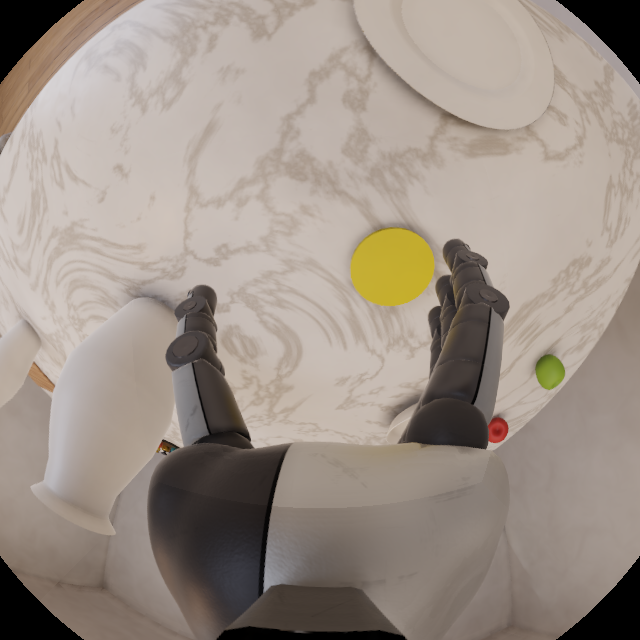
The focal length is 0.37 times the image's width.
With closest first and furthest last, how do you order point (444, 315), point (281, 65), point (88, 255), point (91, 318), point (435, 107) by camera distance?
point (444, 315)
point (281, 65)
point (435, 107)
point (88, 255)
point (91, 318)

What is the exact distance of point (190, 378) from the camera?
0.247ft

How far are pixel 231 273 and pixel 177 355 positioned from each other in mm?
246

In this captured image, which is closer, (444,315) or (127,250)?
(444,315)

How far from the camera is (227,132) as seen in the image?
19.0 cm

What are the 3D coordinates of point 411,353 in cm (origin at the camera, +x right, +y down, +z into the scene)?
(16.4, 6.0, 40.5)

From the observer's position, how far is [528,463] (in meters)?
1.786

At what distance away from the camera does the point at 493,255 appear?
10.73 inches

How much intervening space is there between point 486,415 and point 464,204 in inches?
11.38

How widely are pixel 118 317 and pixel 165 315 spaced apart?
0.080 meters

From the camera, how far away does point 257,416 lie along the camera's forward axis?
0.581 m

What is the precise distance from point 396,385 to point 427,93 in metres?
0.489

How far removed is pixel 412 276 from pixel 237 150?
10.18 inches

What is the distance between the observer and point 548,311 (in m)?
0.329

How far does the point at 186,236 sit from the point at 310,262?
172 mm

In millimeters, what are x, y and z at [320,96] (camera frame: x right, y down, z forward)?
(1, -226, 168)

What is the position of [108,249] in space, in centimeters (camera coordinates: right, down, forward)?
(-34.8, -11.6, 27.3)

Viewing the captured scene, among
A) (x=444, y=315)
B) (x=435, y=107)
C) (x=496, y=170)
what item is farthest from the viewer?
(x=496, y=170)

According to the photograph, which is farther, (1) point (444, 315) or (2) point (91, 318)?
(2) point (91, 318)

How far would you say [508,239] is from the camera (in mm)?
253

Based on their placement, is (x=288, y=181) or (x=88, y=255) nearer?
(x=288, y=181)

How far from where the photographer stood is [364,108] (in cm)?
17.4

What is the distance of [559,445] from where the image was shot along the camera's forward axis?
136.5cm
